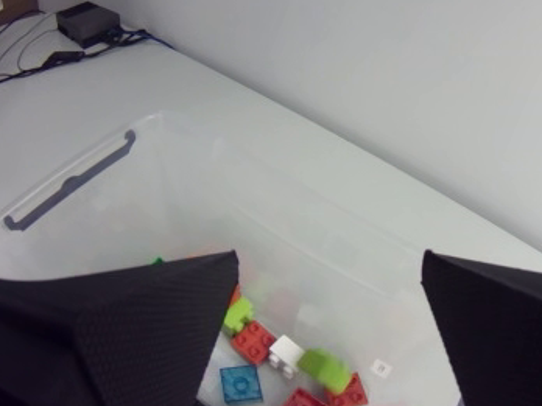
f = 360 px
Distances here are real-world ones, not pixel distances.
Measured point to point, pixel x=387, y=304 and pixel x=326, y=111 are 390 millimetres apart.
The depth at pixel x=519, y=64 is 297 millimetres.
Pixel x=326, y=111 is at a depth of 540 millimetres.
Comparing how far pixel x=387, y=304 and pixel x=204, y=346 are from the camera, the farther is pixel x=387, y=304.
